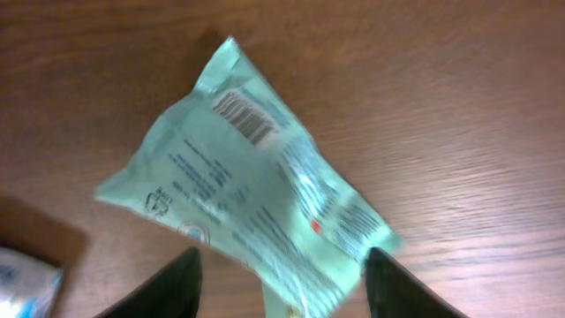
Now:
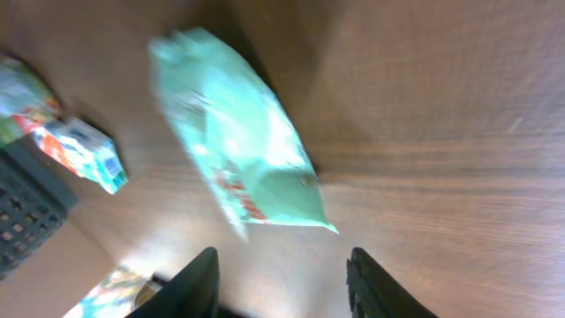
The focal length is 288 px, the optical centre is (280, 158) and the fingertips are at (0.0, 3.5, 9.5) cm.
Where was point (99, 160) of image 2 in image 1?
[28, 314]
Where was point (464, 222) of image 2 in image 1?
out of view
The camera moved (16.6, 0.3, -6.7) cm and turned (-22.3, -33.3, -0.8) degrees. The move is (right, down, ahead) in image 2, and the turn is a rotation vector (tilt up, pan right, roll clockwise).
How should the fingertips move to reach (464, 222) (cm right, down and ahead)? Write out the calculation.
Match in image 1: out of view, so can't triangulate
Estimated depth ≈ 12.9 cm
Right of the camera ≈ 8.4 cm
Down from the camera ≈ 2.9 cm
From the fingertips = (right, down, depth) - fingertips = (8.4, 2.9, 12.9) - (0.0, 3.5, 9.5) = (8.4, -0.6, 3.4) cm
Between the fingers? no
